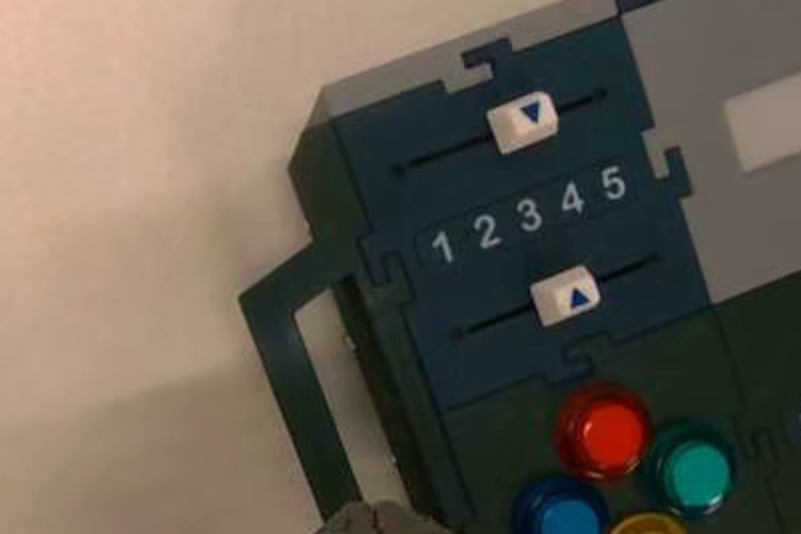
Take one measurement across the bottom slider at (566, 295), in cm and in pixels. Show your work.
Real span ~ 2.0 cm
Endpoints: (535, 308), (596, 283)
Span in the image = sqrt((596 - 535)**2 + (308 - 283)**2) = 66 px
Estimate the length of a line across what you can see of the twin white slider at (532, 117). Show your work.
Real span ~ 2.0 cm
Endpoints: (492, 134), (555, 109)
Span in the image = sqrt((555 - 492)**2 + (134 - 109)**2) = 68 px
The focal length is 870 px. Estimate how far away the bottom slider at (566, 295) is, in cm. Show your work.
Distance from the camera = focal length * real span / span in the image = 870 * 2.0 / 66 = 26.4 cm
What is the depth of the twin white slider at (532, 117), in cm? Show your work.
Distance from the camera = focal length * real span / span in the image = 870 * 2.0 / 68 = 25.6 cm
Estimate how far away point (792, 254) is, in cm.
28.8
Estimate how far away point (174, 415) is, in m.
0.36
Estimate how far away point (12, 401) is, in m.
0.35
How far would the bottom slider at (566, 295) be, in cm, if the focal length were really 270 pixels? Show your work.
Distance from the camera = focal length * real span / span in the image = 270 * 2.0 / 66 = 8.2 cm
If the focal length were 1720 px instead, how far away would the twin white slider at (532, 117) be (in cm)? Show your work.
Distance from the camera = focal length * real span / span in the image = 1720 * 2.0 / 68 = 50.6 cm
